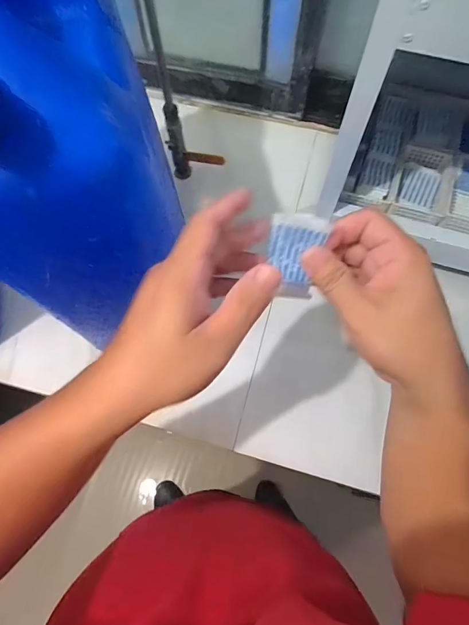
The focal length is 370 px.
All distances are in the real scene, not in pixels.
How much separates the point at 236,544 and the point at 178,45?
73.7cm

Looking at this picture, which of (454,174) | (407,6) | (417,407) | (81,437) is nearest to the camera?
(81,437)

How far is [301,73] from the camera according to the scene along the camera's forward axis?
63.7 centimetres

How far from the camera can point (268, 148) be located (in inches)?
27.26

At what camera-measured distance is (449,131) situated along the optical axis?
587mm

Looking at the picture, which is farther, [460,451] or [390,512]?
[390,512]

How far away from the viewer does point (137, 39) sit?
0.62m

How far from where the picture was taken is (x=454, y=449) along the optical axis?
0.849ft

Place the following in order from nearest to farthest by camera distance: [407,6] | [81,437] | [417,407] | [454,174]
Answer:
[81,437], [417,407], [407,6], [454,174]

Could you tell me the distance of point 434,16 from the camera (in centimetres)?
30.1

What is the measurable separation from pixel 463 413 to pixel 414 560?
0.13 m

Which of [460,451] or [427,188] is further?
[427,188]

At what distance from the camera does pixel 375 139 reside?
1.906 feet

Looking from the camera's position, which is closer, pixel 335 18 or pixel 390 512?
pixel 390 512

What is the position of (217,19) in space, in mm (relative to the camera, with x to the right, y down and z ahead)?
(-27, -467, 591)

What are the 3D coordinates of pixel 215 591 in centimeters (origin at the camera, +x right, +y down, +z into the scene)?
(-1.5, 22.1, 29.4)

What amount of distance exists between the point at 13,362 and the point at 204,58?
1.967 feet

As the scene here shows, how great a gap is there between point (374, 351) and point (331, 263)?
0.07m

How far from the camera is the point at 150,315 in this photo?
0.22 meters

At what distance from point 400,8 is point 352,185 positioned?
265 millimetres

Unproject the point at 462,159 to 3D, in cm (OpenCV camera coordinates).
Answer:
(34.5, -23.2, 56.1)

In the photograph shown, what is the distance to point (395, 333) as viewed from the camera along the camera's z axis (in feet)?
0.80

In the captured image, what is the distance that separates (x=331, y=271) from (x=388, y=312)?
0.152 ft
